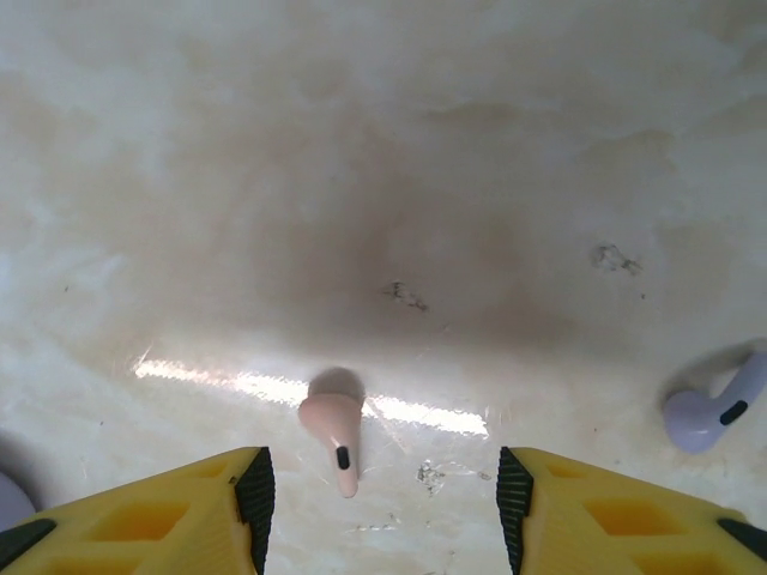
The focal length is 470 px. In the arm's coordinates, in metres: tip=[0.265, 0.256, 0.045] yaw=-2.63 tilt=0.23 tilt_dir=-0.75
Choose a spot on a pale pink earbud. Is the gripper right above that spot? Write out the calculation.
Pale pink earbud: at (331, 416)
Going straight down, the gripper lands at: (395, 390)
Offset right in the image ≈ -0.017 m
Offset up in the image ≈ -0.004 m
Image right, in the arm's axes = (cos(yaw), sin(yaw)) = (cos(-2.63), sin(-2.63)) = (-0.872, -0.490)
Image up, in the arm's axes = (-sin(yaw), cos(yaw)) = (0.490, -0.872)
Move = offset right × image right + offset up × image up = -0.017 × (-0.872, -0.490) + (-0.004) × (0.490, -0.872) = (0.013, 0.012) m
Goal = tip + move = (0.265, 0.256) + (0.013, 0.012) = (0.278, 0.268) m
Length of the move = √(0.013² + 0.012²) = 0.018 m
Lined up (within 0.02 m)? 0.018 < 0.02, so yes
